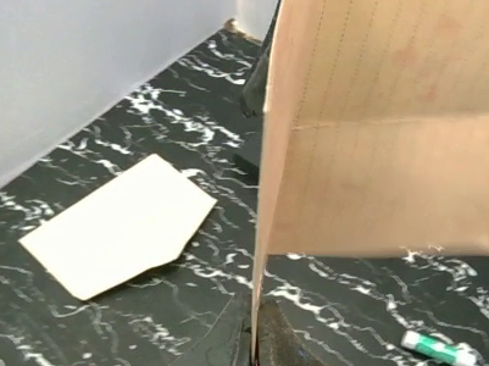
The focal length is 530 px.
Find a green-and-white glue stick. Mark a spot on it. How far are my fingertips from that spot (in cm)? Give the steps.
Where the fingertips would meet: pixel (254, 303), depth: about 14.9 cm
Green-and-white glue stick: pixel (460, 358), depth: about 60.6 cm
Forward = object depth - fingertip depth = 60.6 - 14.9 = 45.7 cm
Right of the fingertips: about 23.1 cm
Down from the fingertips: about 11.8 cm
Distance = sqrt(forward^2 + right^2 + down^2) = sqrt(45.7^2 + 23.1^2 + 11.8^2) = 52.5 cm
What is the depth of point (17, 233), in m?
0.654
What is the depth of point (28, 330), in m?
0.582
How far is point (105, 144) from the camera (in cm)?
75.8
